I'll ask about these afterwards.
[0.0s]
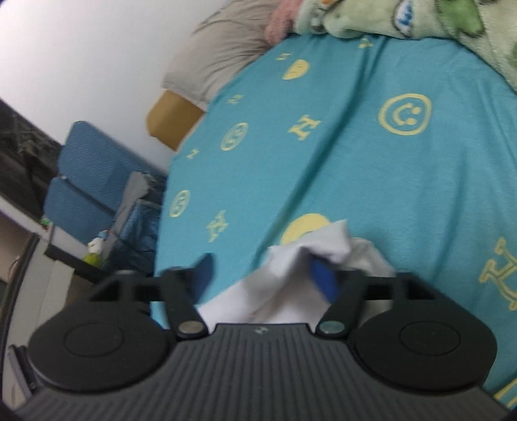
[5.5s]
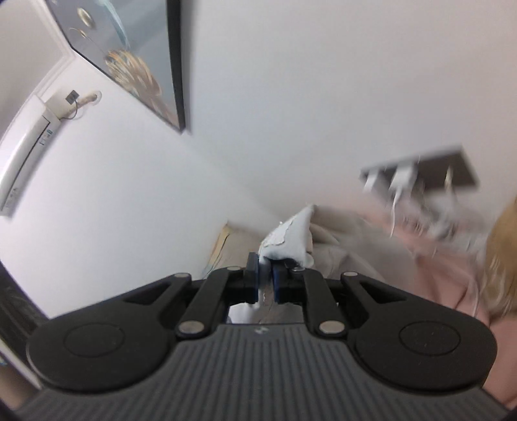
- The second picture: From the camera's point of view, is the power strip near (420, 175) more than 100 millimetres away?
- Yes.
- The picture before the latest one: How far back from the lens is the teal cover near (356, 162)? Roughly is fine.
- The distance between the lens and the teal cover near (356, 162) is 247 millimetres.
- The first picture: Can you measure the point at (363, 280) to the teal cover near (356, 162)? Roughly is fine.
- The distance of the point at (363, 280) from the teal cover near (356, 162) is about 191 millimetres.
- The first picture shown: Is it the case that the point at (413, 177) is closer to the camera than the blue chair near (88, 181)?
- Yes.
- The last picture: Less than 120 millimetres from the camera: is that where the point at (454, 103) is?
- No.
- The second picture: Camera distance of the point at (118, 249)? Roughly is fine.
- The distance from the camera to the point at (118, 249) is 1196 millimetres.
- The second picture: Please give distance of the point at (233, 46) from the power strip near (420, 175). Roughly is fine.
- A straight line from the point at (233, 46) to the power strip near (420, 175) would be 411 millimetres long.
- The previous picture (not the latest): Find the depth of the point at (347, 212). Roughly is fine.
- The point at (347, 212) lies at roughly 216 millimetres from the camera.
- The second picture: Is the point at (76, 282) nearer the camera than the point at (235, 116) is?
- No.
